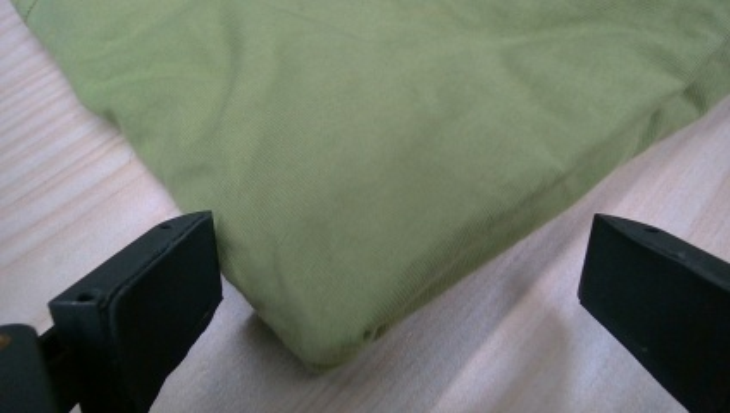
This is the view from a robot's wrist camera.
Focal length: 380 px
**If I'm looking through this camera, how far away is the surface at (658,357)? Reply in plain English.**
The surface at (658,357) has a depth from the camera of 7.0 cm.

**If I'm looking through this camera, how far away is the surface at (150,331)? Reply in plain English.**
The surface at (150,331) has a depth from the camera of 6.3 cm.

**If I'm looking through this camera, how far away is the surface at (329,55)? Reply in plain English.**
The surface at (329,55) has a depth from the camera of 11.6 cm.

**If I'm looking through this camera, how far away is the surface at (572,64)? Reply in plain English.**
The surface at (572,64) has a depth from the camera of 11.3 cm.

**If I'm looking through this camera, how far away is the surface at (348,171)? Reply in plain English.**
The surface at (348,171) has a depth from the camera of 8.8 cm.

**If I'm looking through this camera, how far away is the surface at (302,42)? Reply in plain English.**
The surface at (302,42) has a depth from the camera of 11.9 cm.

